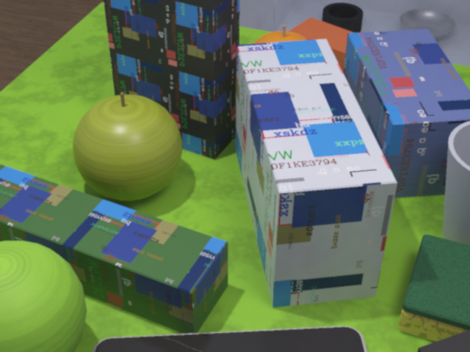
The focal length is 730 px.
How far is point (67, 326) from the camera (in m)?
0.379
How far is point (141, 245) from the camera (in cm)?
43.5
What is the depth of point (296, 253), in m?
0.422
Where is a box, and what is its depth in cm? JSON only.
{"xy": [310, 174], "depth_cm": 40.2}
